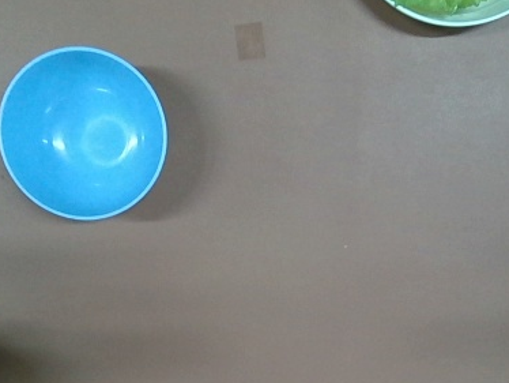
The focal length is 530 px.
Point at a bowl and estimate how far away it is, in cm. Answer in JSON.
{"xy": [82, 116], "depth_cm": 46.0}
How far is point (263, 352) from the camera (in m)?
0.512
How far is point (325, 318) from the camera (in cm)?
50.6
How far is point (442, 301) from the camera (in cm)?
50.4
